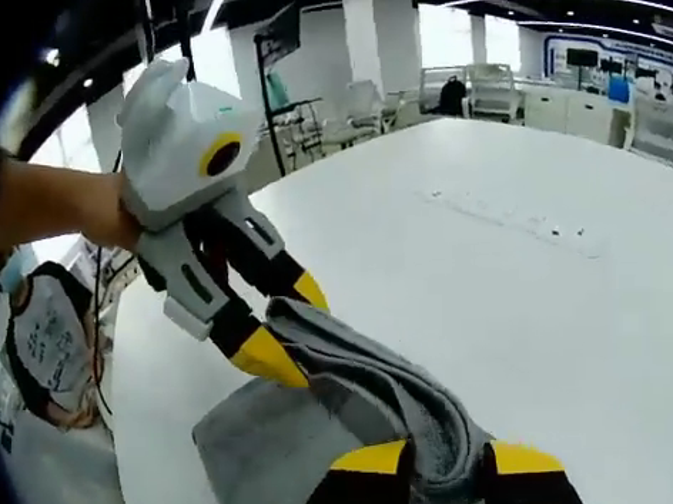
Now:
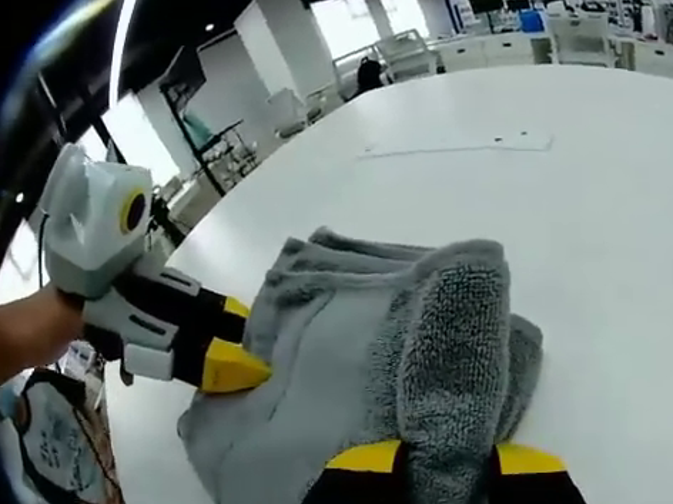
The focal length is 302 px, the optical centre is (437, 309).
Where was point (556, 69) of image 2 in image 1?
[629, 159]
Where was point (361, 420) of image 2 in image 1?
hidden
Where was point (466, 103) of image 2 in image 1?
[537, 172]
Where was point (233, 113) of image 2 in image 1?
[314, 87]
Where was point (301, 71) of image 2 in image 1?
[389, 68]
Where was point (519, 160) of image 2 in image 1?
[566, 259]
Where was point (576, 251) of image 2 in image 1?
[584, 371]
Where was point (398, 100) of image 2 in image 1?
[474, 141]
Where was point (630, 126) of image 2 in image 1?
out of view
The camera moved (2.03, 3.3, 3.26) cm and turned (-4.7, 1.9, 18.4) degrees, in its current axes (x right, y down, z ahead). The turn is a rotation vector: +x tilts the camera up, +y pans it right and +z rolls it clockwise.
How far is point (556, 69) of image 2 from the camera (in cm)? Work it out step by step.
Match in image 1: (629, 159)
Lens distortion: too large to triangulate
Estimated depth ≈ 54.8 cm
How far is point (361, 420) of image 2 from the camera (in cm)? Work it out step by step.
Match in image 1: hidden, so can't triangulate
Estimated depth ≈ 12.8 cm
